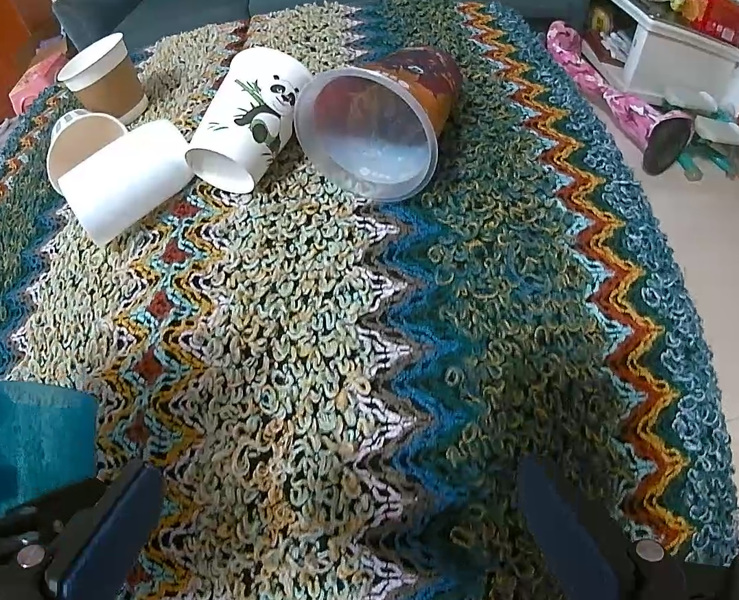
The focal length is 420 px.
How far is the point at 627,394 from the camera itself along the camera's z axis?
0.195m

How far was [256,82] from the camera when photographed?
236mm

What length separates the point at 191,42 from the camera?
410 millimetres

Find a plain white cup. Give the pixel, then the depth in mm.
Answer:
[125, 184], 234 mm

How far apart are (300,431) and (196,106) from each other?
1.003 feet

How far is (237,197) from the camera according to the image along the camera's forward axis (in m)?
0.273

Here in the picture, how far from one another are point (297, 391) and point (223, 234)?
11.5 cm

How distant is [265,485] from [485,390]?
0.117 meters

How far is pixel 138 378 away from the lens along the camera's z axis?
0.696 feet

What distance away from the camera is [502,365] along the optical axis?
206mm

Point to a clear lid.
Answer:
(376, 122)

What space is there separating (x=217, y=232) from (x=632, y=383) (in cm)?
26.1

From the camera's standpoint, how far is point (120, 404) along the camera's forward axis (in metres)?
0.205

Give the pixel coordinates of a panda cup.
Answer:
(253, 118)

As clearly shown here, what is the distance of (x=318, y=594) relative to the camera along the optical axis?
6.18 inches

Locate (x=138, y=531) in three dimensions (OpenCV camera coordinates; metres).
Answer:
(-0.059, 0.058, 0.084)

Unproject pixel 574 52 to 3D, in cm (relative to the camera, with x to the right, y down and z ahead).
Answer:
(74.8, -90.8, 121.3)

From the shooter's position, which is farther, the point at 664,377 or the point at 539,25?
the point at 539,25

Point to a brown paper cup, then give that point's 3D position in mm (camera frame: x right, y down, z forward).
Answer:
(106, 79), at (-224, -201, 281)

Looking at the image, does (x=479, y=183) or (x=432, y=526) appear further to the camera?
(x=479, y=183)

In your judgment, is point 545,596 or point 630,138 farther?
point 630,138

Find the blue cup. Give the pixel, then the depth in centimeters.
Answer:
(30, 445), 12.5 centimeters
